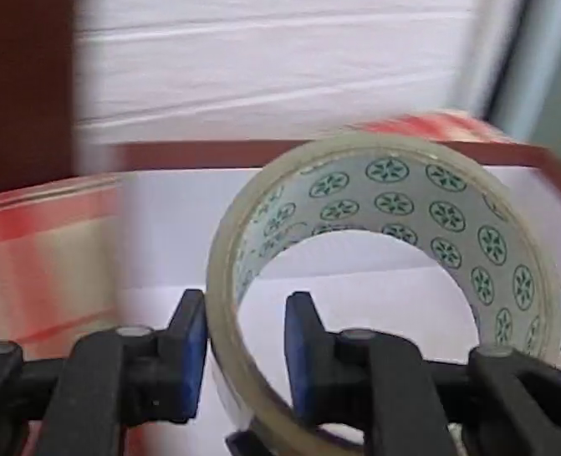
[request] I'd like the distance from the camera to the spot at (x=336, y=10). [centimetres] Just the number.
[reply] 60.6
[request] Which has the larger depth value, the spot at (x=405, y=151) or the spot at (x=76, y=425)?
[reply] spot at (x=405, y=151)
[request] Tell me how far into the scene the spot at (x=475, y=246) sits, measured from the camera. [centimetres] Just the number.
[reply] 16.9
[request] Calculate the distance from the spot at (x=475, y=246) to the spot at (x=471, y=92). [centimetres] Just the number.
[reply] 73.3
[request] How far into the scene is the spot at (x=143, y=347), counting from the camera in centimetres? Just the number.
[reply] 10.4
